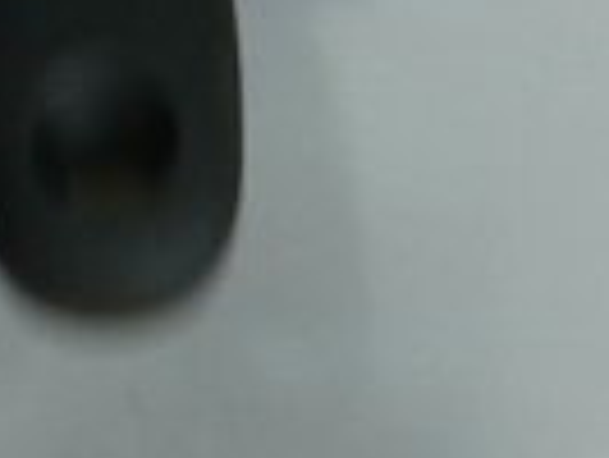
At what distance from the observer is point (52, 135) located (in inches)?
4.66

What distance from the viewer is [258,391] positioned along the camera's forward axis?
0.584 ft

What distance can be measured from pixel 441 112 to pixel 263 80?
0.084 feet

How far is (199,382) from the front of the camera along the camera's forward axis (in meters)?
0.178

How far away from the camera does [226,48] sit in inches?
4.98

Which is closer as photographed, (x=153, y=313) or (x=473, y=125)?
(x=153, y=313)

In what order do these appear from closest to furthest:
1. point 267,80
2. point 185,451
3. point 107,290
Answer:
1. point 107,290
2. point 185,451
3. point 267,80

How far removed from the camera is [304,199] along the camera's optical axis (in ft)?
0.618

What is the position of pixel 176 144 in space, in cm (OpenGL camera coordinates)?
(-1.1, 0.7, -11.9)

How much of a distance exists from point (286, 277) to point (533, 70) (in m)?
0.048

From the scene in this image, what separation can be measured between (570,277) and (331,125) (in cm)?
3.8

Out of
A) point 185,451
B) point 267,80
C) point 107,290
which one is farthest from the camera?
point 267,80

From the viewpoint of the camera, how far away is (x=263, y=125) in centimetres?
19.2

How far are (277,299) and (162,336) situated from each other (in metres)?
0.015

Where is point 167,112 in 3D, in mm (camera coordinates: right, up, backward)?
(-12, 10, -120)

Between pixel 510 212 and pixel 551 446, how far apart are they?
32 mm

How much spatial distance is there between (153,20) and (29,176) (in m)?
0.018

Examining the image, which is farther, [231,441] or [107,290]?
[231,441]

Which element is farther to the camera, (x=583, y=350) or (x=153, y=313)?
(x=583, y=350)

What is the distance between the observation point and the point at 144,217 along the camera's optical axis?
0.379ft

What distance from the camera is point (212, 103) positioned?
0.399 ft

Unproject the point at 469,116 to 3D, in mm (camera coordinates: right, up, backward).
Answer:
(23, 16, -196)

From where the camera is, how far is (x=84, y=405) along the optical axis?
175 mm
